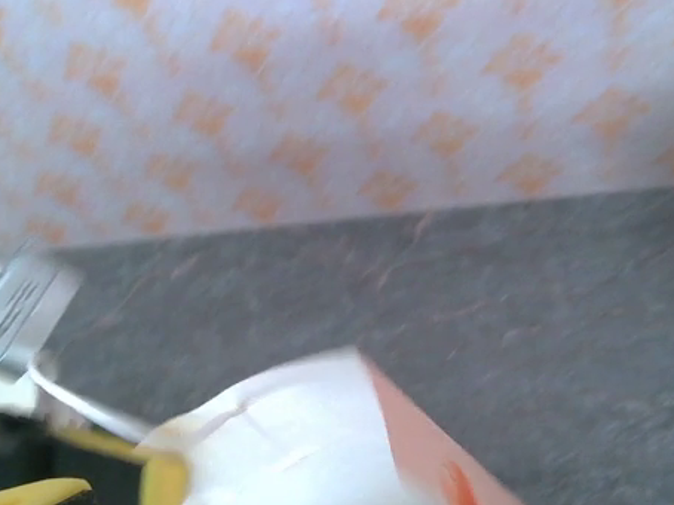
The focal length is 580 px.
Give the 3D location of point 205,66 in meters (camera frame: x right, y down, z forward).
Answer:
(-0.110, -0.156, 0.509)

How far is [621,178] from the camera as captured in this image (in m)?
0.539

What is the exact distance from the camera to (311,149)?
22.36 inches

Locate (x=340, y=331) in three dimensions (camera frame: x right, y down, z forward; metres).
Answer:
(0.004, 0.076, 0.554)

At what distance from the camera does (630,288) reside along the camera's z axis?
0.486 metres

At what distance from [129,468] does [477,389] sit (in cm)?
32.1

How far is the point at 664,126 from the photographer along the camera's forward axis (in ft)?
1.591

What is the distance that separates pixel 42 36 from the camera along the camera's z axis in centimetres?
51.0

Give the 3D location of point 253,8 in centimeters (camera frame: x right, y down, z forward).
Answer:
(-6.3, -18.6, 45.9)

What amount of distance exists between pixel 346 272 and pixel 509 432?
0.232 metres

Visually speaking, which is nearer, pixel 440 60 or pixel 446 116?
pixel 440 60

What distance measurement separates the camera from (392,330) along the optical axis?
1.762 ft

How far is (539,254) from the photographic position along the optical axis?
1.755ft

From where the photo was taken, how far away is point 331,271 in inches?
23.72

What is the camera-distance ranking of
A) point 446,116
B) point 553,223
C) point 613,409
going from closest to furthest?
point 613,409 → point 446,116 → point 553,223

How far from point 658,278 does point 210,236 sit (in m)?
0.476

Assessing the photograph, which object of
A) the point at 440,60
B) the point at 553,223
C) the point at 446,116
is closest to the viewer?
the point at 440,60

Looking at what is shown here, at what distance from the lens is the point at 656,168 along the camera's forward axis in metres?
0.523

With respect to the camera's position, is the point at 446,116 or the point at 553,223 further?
the point at 553,223

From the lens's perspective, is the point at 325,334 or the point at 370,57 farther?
the point at 325,334

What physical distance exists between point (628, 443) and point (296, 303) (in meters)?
0.329

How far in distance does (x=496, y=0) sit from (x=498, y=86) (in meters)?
0.075

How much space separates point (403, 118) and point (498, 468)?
12.11 inches
